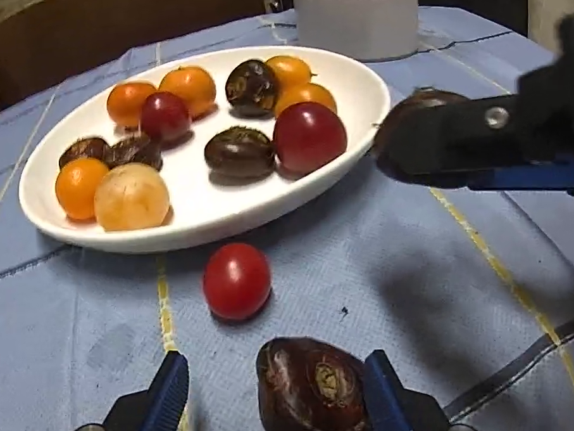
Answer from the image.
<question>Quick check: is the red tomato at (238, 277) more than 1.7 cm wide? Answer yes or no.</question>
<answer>Yes</answer>
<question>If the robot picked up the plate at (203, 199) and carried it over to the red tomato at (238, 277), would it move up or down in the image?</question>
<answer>Down</answer>
